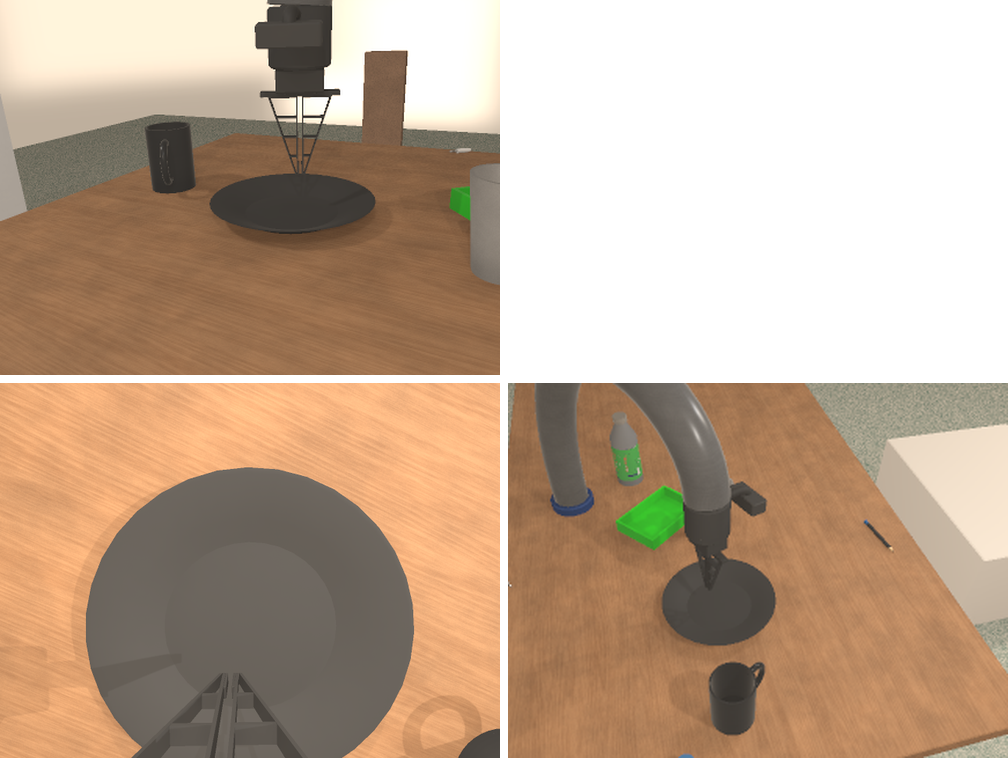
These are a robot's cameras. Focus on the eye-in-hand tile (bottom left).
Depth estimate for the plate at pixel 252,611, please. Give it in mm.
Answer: roughly 205 mm
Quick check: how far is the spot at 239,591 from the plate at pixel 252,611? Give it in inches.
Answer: roughly 0.7 in
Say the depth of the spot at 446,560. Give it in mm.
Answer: roughly 207 mm
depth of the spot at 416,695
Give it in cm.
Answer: roughly 21.8 cm
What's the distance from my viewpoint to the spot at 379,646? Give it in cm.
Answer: roughly 19.7 cm
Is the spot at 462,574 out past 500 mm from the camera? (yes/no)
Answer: no
